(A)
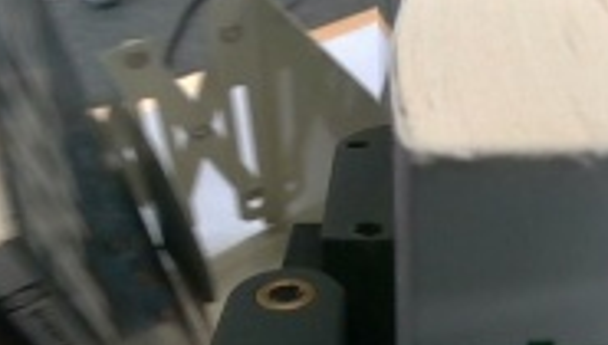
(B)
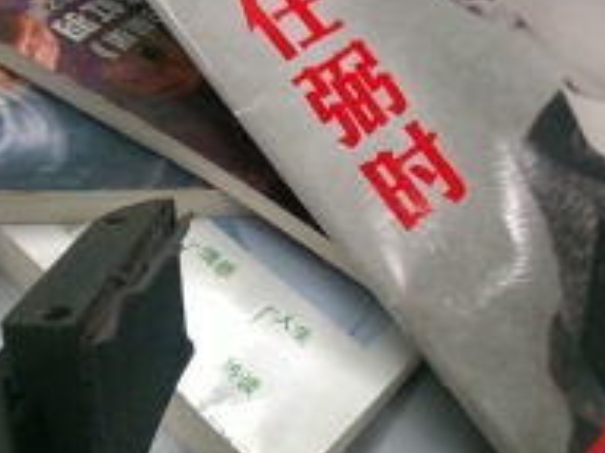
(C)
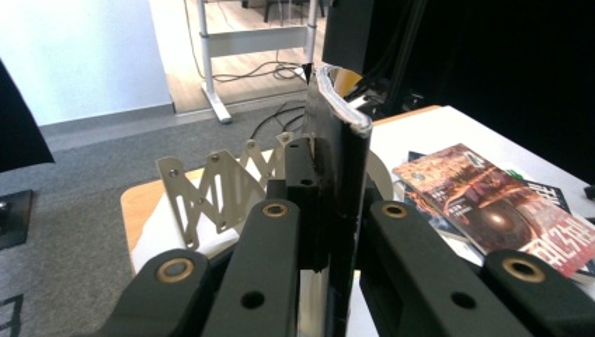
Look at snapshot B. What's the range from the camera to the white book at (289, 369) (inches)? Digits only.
4.8

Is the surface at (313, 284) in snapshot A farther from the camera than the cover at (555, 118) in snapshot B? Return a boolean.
false

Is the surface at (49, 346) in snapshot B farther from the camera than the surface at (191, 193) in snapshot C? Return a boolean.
false

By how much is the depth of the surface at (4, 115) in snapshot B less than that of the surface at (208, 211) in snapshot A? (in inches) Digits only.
12.4

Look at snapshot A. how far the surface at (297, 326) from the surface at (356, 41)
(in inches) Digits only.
20.5

